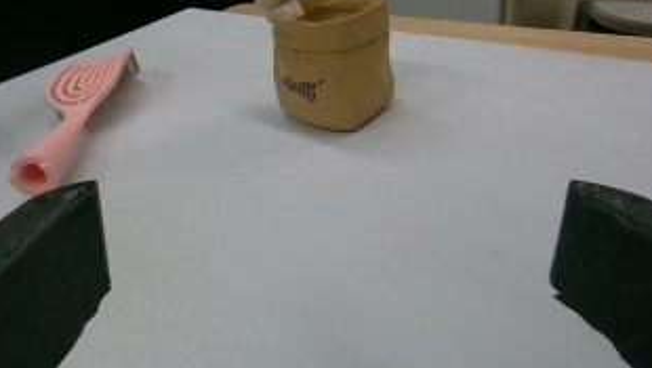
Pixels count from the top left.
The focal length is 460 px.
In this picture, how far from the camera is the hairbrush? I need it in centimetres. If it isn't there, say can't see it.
35.4 centimeters.
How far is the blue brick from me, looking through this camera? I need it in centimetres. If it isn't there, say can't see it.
can't see it
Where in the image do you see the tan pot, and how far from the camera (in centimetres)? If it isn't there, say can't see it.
x=331, y=55, 27.7 centimeters
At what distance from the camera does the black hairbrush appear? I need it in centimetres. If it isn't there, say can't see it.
can't see it
